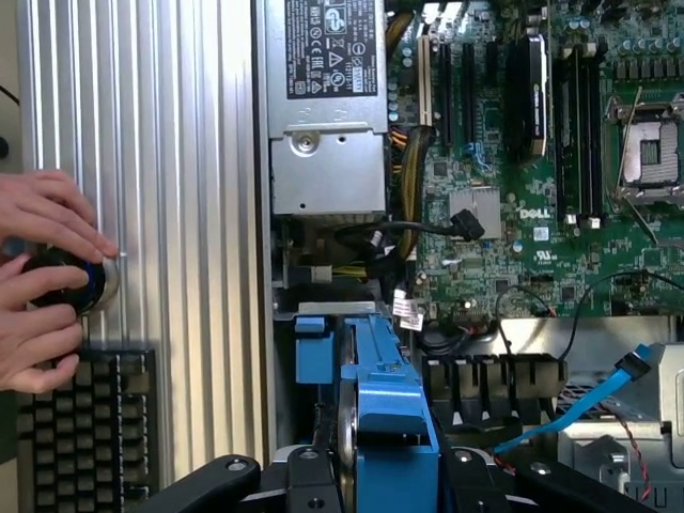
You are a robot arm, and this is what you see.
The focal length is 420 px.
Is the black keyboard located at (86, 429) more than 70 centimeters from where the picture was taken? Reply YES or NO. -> NO.
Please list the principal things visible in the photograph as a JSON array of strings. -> ["circuit board", "power supply", "keyboard", "ridged metallic surface", "human hands", "round object", "blue plastic bracket", "cables", "gripper"]
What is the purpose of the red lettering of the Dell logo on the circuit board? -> The Dell logo on the circuit board is white, not red.
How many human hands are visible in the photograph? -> Two hands.
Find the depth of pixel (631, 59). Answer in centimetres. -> It's roughly 36.7 centimeters from the lens.
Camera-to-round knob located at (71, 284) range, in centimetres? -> That's 35.6 centimeters.
